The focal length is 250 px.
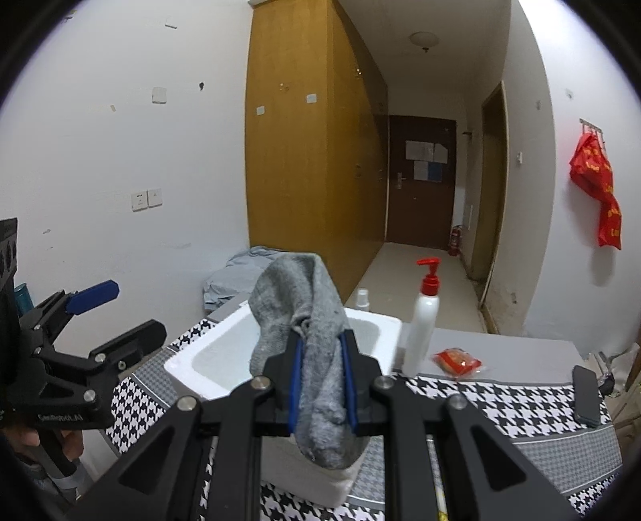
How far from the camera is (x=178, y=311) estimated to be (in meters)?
1.174

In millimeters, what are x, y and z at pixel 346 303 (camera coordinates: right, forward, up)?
(217, 2110, -266)

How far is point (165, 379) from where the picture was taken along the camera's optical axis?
13.62 inches

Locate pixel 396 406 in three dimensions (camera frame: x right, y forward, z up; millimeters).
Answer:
(23, 65, -41)

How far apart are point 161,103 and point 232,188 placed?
2.420 ft

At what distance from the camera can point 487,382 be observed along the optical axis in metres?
0.327

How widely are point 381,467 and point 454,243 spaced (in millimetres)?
3615

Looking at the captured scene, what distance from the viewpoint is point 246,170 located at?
150.2 centimetres

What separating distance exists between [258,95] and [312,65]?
411mm

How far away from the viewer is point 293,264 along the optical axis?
5.71 inches

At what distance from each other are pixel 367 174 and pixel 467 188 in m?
1.760

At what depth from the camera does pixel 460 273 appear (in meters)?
2.689

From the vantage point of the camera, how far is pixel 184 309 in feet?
3.990

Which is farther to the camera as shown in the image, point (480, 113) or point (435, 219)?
point (435, 219)

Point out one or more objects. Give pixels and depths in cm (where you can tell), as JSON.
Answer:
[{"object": "black phone", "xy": [585, 396]}, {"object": "houndstooth tablecloth", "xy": [516, 395]}, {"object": "red packet", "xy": [458, 361], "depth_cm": 36.2}, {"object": "red-capped pump bottle", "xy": [421, 324], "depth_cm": 33.1}]

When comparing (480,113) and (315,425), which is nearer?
(315,425)

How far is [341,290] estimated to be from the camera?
1.946m
